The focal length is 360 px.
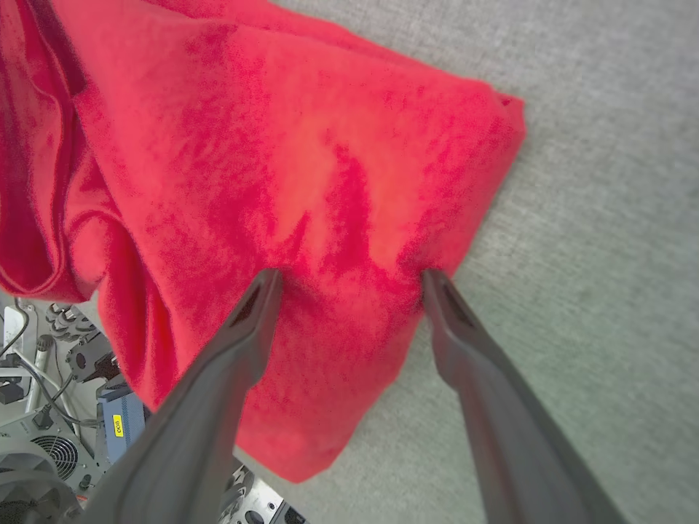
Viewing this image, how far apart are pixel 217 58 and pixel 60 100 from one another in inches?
2.92

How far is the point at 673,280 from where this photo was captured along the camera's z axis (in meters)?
0.089

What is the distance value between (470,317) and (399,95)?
0.210 feet

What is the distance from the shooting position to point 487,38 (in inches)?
3.88

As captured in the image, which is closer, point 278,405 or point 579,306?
point 579,306

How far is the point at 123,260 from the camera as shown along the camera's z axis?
0.133 m

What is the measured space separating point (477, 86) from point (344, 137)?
40 mm

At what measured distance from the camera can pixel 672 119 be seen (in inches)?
3.36

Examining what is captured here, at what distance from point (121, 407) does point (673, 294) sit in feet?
1.944

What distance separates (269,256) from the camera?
12.2cm

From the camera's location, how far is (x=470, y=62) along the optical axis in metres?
0.101

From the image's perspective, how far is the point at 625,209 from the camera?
0.091m

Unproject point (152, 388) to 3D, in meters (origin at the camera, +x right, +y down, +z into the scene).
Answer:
(-0.076, 0.049, 0.136)

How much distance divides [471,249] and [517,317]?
0.95 inches

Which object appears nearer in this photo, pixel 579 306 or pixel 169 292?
pixel 579 306

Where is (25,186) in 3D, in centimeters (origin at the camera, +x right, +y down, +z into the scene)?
(-13.6, -3.2, 14.3)

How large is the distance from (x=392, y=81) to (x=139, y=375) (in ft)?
0.468

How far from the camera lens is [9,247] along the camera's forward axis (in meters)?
0.140

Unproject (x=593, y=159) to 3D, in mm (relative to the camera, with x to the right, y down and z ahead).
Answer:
(64, -27, 93)

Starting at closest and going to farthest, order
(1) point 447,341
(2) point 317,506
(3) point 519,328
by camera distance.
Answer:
(1) point 447,341
(3) point 519,328
(2) point 317,506

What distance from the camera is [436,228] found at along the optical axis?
102 mm

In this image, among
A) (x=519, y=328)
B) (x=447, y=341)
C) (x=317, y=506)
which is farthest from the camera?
(x=317, y=506)

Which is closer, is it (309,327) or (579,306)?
(579,306)
